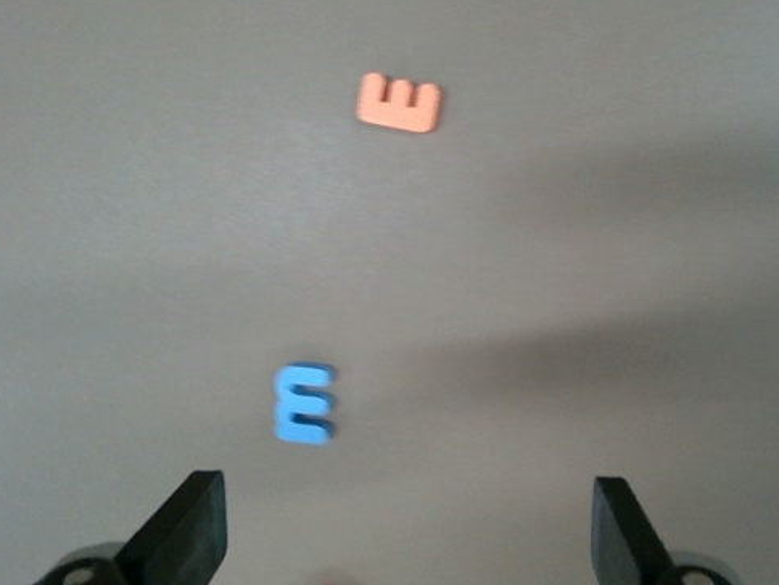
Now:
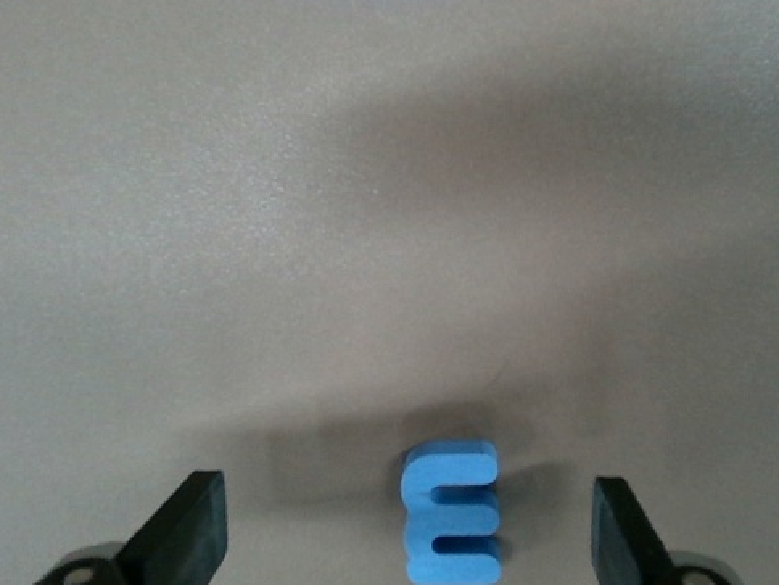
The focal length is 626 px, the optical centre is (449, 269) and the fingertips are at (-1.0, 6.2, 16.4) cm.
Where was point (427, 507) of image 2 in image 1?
[288, 395]
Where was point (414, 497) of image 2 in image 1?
[281, 388]
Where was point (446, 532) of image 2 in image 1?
[298, 411]
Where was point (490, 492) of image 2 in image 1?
[324, 391]
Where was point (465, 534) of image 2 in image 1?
[309, 413]
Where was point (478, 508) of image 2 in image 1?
[317, 400]
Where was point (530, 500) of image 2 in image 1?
[348, 400]
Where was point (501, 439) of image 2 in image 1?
[334, 363]
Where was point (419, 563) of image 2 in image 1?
[282, 426]
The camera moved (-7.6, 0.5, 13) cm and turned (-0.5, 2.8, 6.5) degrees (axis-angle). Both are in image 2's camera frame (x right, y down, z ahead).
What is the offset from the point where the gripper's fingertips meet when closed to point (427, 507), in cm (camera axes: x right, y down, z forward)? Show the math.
Match in image 1: (288, 395)
Lens distortion: small
Corrected for the turn = (288, 395) rotated by (0.5, -2.8, -6.5) degrees = (271, 410)
Parallax in x = 271 - 427 = -156 px
Pixels from centre = 271 - 449 = -178 px
Depth = (focal length * move right - pixels from centre * move ahead) / parallax = (626 * (-7.6) - (-178) * 13) / (-156) = (-4757.6 - (-2314)) / (-156) = -2443.6 / (-156) = 15.7 cm
Right of the camera = (x - centre x) * depth / focal length = (427 - 449) * 15.7 / 626 = -0.6 cm
Down from the camera = (y - centre y) * depth / focal length = (507 - 269) * 15.7 / 626 = 6.0 cm
From the fingertips = (right, down, depth) - fingertips = (-0.6, 6.0, 15.7) - (-1.0, 6.2, 16.4) = (0.4, -0.2, -0.7) cm
Between the fingers? yes
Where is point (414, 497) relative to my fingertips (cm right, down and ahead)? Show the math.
Match in image 1: (281, 388)
Lens distortion: small
Corrected for the turn = (281, 388) rotated by (0.5, -2.8, -6.5) degrees = (263, 404)
Parallax in x = 263 - 414 = -151 px
Pixels from centre = 263 - 449 = -186 px
Depth = (focal length * move right - pixels from centre * move ahead) / parallax = (626 * (-7.6) - (-186) * 13) / (-151) = (-4757.6 - (-2418)) / (-151) = -2339.6 / (-151) = 15.5 cm
Right of the camera = (x - centre x) * depth / focal length = (414 - 449) * 15.5 / 626 = -0.9 cm
Down from the camera = (y - centre y) * depth / focal length = (497 - 269) * 15.5 / 626 = 5.6 cm
From the fingertips = (right, down, depth) - fingertips = (-0.9, 5.6, 15.5) - (-1.0, 6.2, 16.4) = (0.1, -0.6, -0.9) cm
Between the fingers? yes
